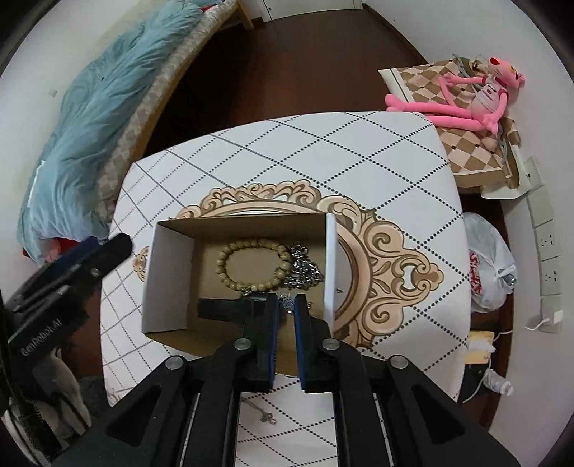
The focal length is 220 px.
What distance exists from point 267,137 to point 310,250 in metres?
0.168

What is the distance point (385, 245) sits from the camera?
8.07 inches

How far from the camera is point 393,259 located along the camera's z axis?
7.86 inches

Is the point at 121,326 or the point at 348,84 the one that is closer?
the point at 121,326

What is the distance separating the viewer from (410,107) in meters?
0.450

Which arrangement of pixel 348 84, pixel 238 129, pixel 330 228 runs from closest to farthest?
pixel 330 228 → pixel 238 129 → pixel 348 84

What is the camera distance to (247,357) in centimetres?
7.0

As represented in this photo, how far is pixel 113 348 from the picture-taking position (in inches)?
10.94

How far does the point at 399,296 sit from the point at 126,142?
0.706 meters

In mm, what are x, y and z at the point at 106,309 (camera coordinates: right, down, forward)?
(-336, 122, 301)

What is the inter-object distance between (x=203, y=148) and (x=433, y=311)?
37.5cm

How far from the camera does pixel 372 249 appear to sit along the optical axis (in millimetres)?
208

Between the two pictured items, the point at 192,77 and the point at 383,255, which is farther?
the point at 192,77

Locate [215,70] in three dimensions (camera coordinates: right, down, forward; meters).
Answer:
(-0.491, -1.221, 1.141)

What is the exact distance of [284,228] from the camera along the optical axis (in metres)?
0.198

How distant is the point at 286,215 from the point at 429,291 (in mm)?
158

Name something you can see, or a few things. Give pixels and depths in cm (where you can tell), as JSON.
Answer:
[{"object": "worktop", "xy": [387, 172], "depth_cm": 22.0}, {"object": "bead bracelet", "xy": [251, 268]}, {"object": "thin chain", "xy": [264, 413]}]

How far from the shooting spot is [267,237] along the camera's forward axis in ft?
0.746
